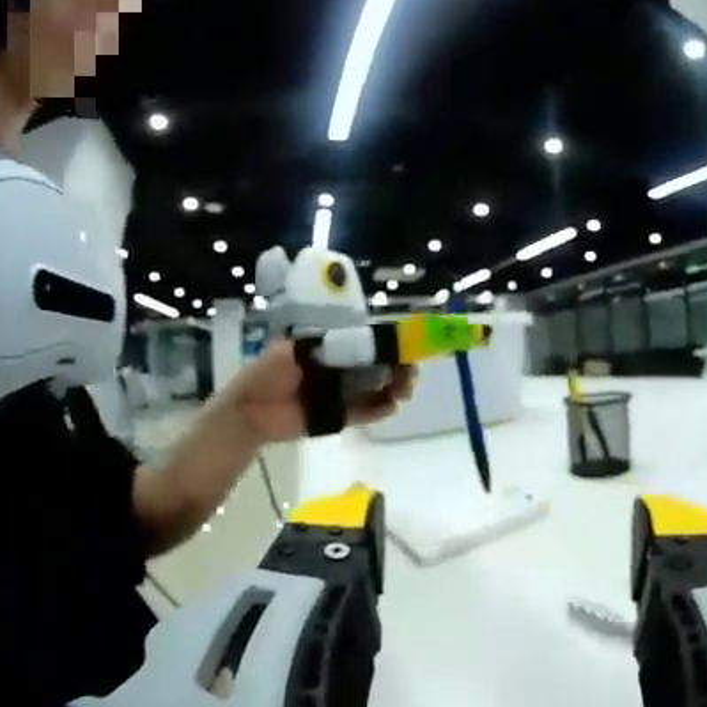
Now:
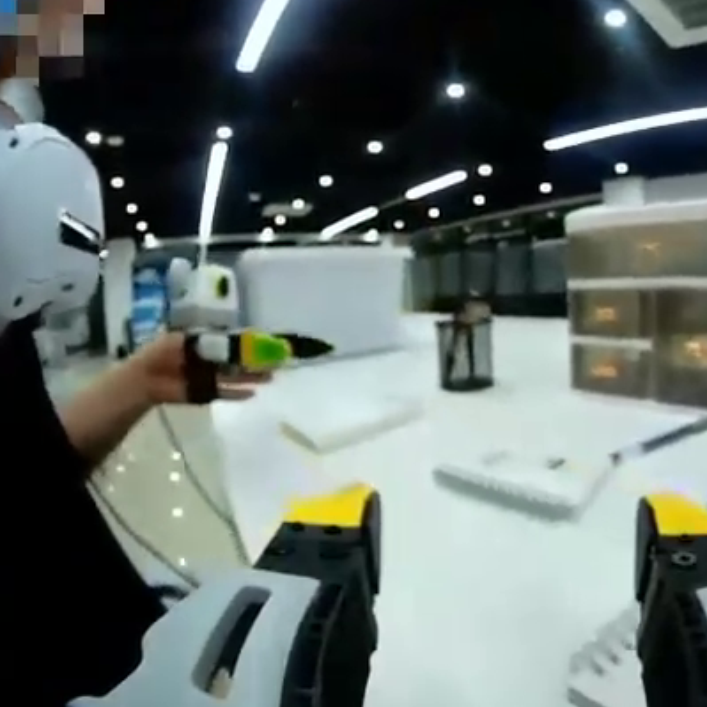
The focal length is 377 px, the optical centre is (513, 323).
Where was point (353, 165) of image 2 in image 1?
[460, 228]
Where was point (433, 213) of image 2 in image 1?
[545, 273]
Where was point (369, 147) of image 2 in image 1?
[475, 210]
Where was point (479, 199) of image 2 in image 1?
[590, 255]
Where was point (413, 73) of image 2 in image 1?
[507, 131]
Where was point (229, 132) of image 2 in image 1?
[331, 198]
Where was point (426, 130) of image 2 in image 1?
[528, 188]
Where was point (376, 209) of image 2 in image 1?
[488, 272]
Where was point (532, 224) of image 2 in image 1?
[645, 276]
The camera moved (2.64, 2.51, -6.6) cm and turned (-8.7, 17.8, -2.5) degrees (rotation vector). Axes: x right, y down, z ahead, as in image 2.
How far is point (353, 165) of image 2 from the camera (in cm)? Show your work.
In image 1: (460, 228)
Lens distortion: too large to triangulate
Depth ≈ 444.5 cm
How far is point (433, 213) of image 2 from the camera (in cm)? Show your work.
In image 1: (545, 273)
Lens distortion: small
With the camera's turn undone = (545, 273) rotated by (8.7, -17.8, 2.5) degrees = (429, 210)
Shift in x = 429 - 433 = -4 px, too small to triangulate
Depth ≈ 547.9 cm
